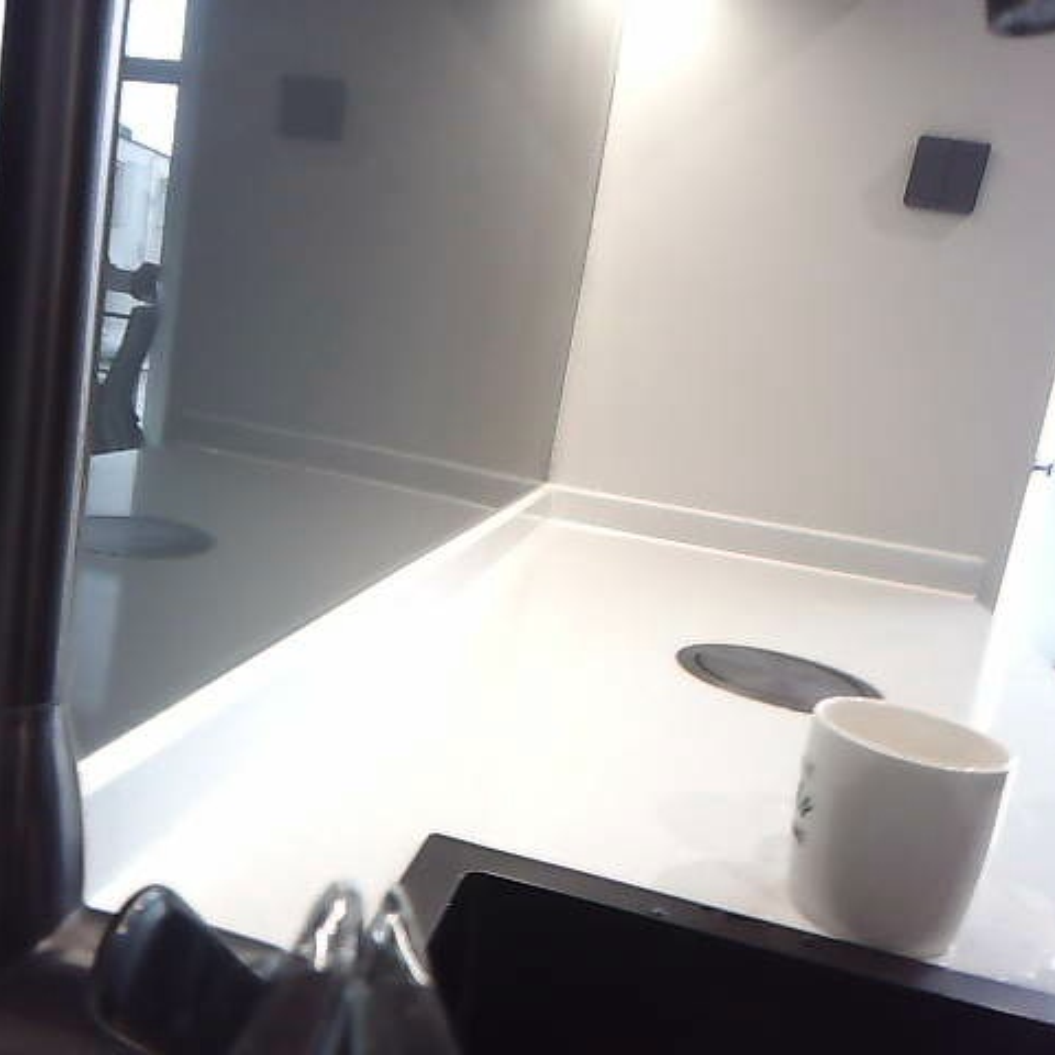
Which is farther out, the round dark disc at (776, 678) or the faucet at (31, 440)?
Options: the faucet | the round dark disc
the round dark disc
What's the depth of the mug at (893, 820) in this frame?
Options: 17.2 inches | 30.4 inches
17.2 inches
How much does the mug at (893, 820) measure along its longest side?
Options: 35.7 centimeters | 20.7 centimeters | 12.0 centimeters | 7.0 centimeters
12.0 centimeters
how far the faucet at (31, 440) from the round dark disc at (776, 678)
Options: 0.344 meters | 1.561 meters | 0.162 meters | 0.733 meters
0.733 meters
